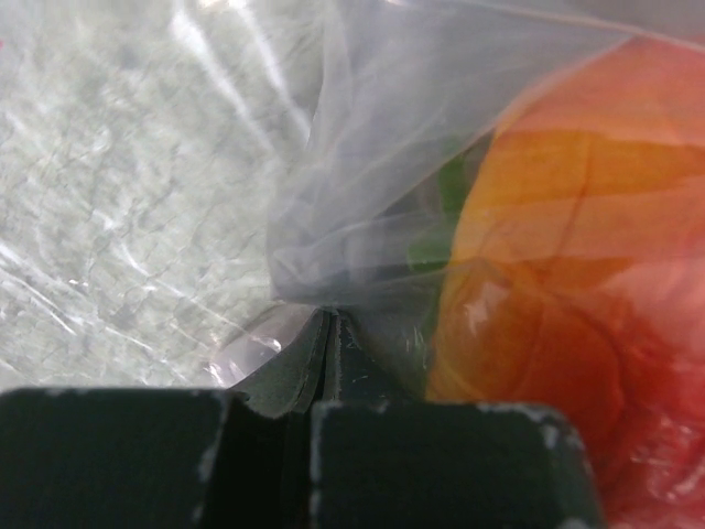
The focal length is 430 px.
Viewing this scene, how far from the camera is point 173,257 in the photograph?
0.14 meters

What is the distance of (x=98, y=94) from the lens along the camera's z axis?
0.10m

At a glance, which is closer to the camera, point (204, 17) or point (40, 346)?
point (204, 17)

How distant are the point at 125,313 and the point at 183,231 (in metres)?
0.06

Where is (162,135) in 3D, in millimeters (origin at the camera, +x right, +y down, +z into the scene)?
(-48, -33, 108)

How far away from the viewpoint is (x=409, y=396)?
79 millimetres

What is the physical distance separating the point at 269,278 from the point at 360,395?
0.238 feet

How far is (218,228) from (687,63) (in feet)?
0.39

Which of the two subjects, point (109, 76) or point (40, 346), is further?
point (40, 346)

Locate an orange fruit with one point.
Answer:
[540,276]

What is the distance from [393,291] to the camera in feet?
0.44

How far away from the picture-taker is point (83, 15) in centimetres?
9.0

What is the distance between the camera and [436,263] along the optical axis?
0.12 meters

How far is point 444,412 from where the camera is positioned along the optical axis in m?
0.03

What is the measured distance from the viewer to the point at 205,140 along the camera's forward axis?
4.26 inches

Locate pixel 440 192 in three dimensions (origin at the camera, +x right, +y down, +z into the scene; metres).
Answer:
(0.023, -0.019, 0.109)

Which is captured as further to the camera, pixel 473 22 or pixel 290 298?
pixel 290 298

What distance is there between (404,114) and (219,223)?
6.3 centimetres
